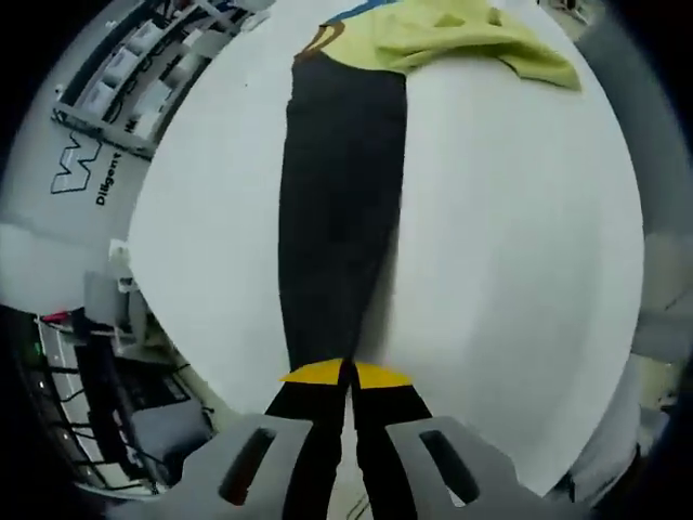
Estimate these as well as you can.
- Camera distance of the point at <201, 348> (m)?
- 0.248 metres, roughly.
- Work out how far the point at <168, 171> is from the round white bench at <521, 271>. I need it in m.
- Roughly 0.692 metres.
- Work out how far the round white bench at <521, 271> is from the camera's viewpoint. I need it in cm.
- The camera is 12.9 centimetres from the round white bench at <521, 271>.
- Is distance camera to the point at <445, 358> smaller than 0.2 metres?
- yes
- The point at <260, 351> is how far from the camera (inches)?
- I'd say 8.1 inches.
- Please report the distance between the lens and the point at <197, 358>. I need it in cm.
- I'd say 25.1 centimetres.
